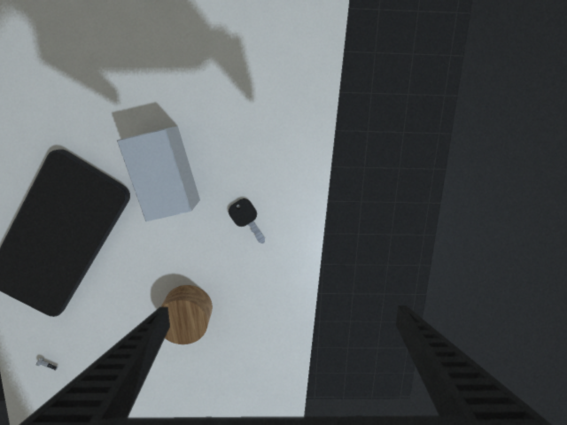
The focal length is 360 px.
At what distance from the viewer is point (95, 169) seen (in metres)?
0.294

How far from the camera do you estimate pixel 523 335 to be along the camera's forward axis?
3.646 feet

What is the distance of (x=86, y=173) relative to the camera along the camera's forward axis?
0.291 meters

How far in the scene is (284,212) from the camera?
0.315 m

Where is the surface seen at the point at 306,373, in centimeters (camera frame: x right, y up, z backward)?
(2.3, -16.5, -36.4)

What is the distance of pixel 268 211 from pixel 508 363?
1.207m

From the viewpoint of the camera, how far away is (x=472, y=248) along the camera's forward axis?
102.1 cm

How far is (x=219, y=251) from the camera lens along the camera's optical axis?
32.3 centimetres

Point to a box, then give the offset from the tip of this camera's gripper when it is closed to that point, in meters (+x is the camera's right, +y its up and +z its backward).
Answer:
[159,173], offset (-0.092, 0.072, -0.119)

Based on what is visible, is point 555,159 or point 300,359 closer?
point 300,359

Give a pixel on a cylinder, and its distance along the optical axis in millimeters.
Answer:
(188, 313), 309 millimeters

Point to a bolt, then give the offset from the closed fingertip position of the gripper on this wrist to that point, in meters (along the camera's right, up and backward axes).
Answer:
(46, 364), offset (-0.230, -0.105, -0.199)

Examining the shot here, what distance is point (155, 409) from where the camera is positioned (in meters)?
0.371

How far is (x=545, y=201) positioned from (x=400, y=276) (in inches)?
35.46

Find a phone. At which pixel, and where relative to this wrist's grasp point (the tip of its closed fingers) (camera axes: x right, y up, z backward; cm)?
[58,233], offset (-19.3, 2.5, -15.9)

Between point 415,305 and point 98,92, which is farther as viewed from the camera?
point 415,305

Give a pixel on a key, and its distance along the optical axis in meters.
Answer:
[245,217], 0.311 meters

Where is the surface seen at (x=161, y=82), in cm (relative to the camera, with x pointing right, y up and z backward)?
(-9.6, 10.3, -28.1)

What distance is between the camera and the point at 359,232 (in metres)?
0.325

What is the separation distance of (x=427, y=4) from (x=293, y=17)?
10.4 cm

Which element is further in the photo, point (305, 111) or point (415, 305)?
point (415, 305)

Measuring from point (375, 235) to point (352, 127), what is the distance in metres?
0.100
